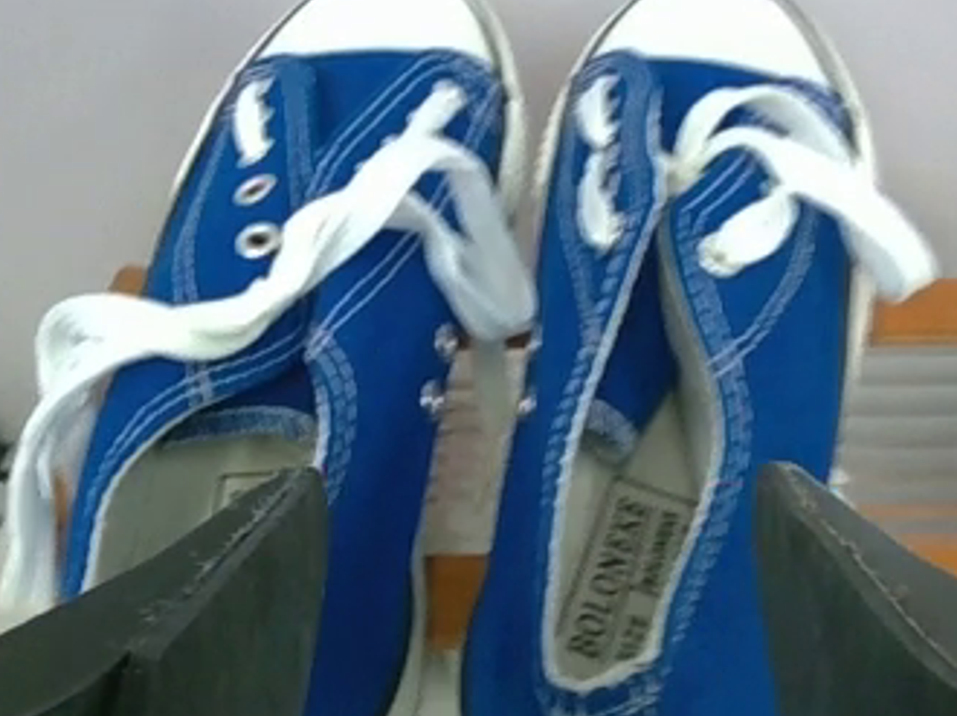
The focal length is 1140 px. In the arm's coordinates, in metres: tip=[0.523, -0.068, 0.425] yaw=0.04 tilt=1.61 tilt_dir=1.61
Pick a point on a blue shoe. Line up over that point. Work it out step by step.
Blue shoe: at (717, 230)
Where the gripper would land: (530, 708)
Offset right in the image: about 0.038 m
Offset up in the image: about 0.090 m
Image right, in the arm's axes = (cos(yaw), sin(yaw)) = (cos(0.04), sin(0.04)) = (0.999, 0.040)
Image up, in the arm's axes = (-sin(yaw), cos(yaw)) = (-0.040, 0.999)
Move = offset right * image right + offset up * image up = 0.038 * (0.999, 0.040) + 0.090 * (-0.040, 0.999) = (0.034, 0.091) m
Target = tip + move = (0.523, -0.068) + (0.034, 0.091) = (0.557, 0.023) m
Length of the move = sqrt(0.034^2 + 0.091^2) = 0.097 m
Lined up before the move (within 0.02 m)? 0.097 >= 0.02, so no
